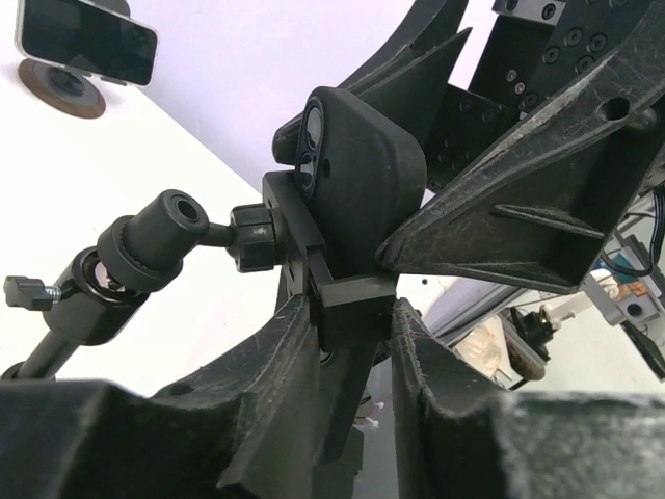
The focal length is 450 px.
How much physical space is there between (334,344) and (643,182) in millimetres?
114

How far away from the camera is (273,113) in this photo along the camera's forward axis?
73.6cm

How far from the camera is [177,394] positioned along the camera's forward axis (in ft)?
0.234

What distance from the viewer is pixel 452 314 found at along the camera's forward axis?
86.4 centimetres

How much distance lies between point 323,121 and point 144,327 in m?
0.348

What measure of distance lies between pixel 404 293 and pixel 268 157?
39.7cm

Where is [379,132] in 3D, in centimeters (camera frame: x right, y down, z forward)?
(1.4, -3.4, 13.2)

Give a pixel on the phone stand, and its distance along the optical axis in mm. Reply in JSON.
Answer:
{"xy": [284, 224], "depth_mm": 172}

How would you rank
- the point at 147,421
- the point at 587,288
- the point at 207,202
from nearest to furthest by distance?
the point at 147,421 < the point at 207,202 < the point at 587,288

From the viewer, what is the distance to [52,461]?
0.032 m

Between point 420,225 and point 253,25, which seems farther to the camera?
point 253,25

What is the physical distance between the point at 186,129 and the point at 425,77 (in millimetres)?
639

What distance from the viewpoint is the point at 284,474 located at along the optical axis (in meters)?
0.083

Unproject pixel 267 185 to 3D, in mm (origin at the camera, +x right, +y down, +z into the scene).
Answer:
(-26, -26, 189)

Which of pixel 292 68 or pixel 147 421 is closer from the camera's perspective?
pixel 147 421

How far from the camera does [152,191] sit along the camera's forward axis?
57.5 cm

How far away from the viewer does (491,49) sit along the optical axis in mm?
205

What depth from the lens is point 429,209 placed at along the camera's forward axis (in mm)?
127
